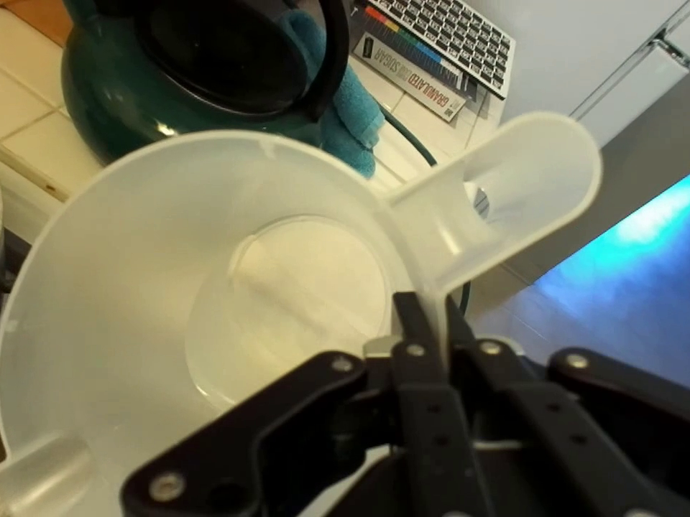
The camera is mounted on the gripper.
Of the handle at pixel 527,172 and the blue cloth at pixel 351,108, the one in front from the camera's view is the handle.
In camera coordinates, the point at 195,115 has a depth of 372 millimetres.
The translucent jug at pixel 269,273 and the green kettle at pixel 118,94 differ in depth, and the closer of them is the translucent jug.
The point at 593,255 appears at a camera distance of 2861 millimetres.
